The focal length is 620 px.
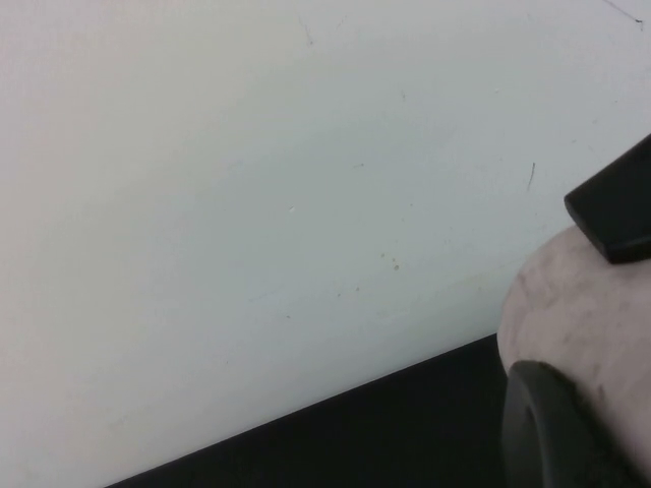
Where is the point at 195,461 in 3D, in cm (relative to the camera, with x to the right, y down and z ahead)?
(-12.9, 20.6, 60.7)

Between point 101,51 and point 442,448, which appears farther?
point 442,448

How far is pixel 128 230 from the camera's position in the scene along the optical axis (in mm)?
480

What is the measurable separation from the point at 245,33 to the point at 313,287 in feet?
0.728

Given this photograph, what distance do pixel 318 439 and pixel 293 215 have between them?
0.753ft

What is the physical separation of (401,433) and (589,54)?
0.364 meters

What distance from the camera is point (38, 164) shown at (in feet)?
1.453

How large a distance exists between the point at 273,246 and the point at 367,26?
18.7 cm

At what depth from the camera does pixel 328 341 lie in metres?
0.579

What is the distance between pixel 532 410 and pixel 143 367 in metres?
0.490

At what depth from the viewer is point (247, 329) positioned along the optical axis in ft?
1.811

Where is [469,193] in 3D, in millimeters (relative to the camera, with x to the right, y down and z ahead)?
(122, -49, 536)

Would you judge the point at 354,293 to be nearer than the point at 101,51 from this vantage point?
No

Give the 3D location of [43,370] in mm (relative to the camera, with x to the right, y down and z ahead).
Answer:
(-239, 101, 523)

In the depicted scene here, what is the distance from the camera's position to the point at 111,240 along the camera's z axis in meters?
0.481

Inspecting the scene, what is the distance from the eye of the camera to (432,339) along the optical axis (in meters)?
0.610

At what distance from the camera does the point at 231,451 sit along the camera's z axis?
607 mm

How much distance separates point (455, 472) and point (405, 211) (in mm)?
226

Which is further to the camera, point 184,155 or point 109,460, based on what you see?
point 109,460

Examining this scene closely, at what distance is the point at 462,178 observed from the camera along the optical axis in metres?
0.527

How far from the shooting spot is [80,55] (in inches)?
16.28
